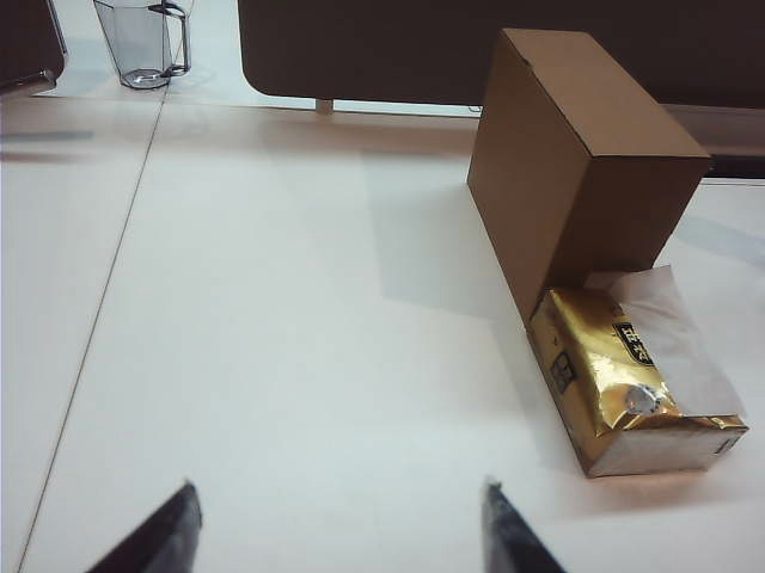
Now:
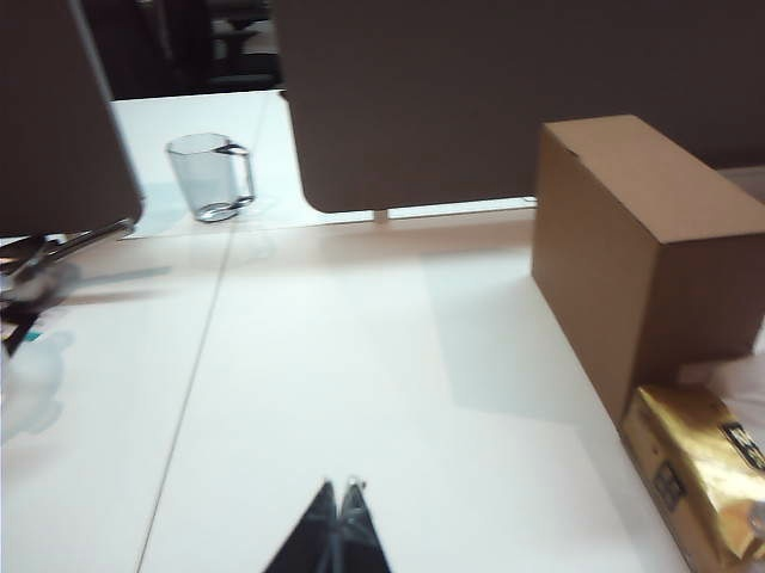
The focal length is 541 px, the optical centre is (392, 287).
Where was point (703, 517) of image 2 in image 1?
[587, 396]
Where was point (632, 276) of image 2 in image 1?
[561, 185]
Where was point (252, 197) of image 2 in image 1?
[187, 67]
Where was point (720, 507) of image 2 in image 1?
[602, 389]
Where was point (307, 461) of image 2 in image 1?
[238, 333]
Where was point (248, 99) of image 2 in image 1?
out of view
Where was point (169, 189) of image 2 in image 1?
[91, 47]
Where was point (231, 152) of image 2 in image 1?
[166, 12]
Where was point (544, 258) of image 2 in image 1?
[480, 165]
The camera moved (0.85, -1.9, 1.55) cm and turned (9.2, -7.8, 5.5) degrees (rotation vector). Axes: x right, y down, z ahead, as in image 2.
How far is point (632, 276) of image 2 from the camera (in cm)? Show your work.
In image 1: (561, 185)
Lens distortion: small
With the camera's turn undone = (561, 185) rotated by (-9.2, 7.8, -5.5) degrees = (635, 250)
Disparity in y = 250 - 276 = -26 px
Pixels from centre = 250 - 287 = -37 px
Depth = (focal length * move down - pixels from centre * move ahead) / disparity = (541 * (-1.9) - (-37) * 1.55) / (-26) = (-1027.9 - (-57.35)) / (-26) = -970.55 / (-26) = 37.3 cm
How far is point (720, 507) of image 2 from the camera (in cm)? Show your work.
In image 1: (602, 389)
Lens distortion: small
With the camera's turn undone = (602, 389) rotated by (-9.2, 7.8, -5.5) degrees = (718, 466)
Disparity in y = 466 - 507 = -41 px
Pixels from centre = 466 - 287 = 179 px
Depth = (focal length * move down - pixels from centre * move ahead) / disparity = (541 * (-1.9) - 179 * 1.55) / (-41) = (-1027.9 - 277.45) / (-41) = -1305.35 / (-41) = 31.8 cm
